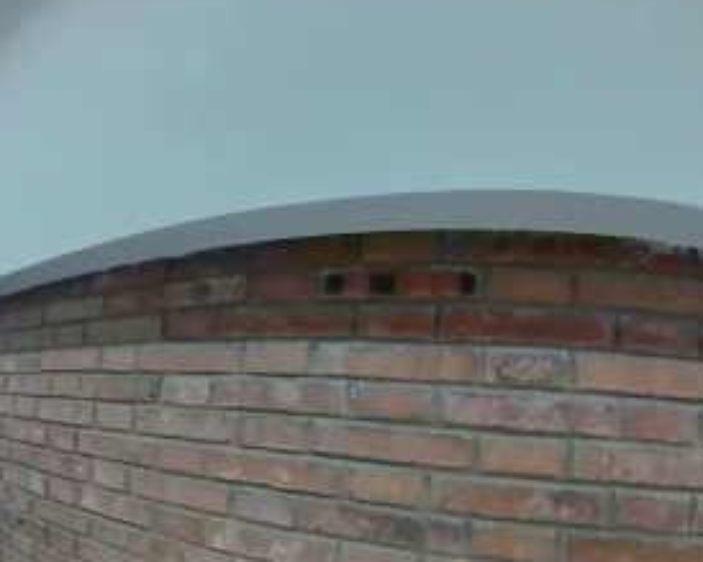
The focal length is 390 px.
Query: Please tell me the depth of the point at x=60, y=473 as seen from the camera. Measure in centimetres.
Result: Roughly 65.3cm from the viewpoint.
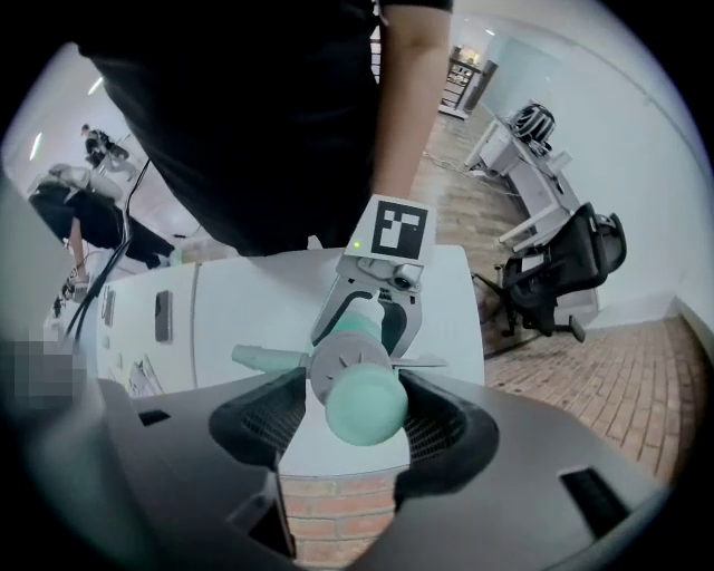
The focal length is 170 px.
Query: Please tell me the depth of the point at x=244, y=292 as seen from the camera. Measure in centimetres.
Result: Roughly 38.9cm from the viewpoint.
